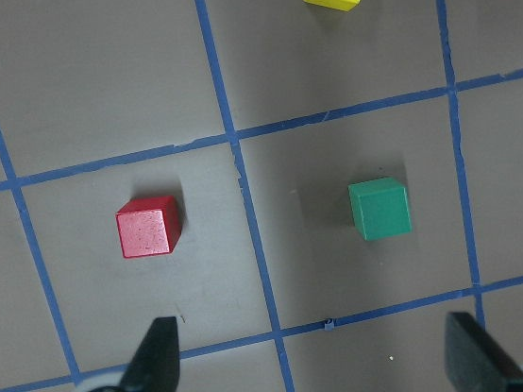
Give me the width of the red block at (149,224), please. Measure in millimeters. 65
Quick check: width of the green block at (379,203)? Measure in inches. 2.2
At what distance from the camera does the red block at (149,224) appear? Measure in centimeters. 43.7
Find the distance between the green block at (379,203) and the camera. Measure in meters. 0.445
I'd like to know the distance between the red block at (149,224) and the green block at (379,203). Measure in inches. 9.2
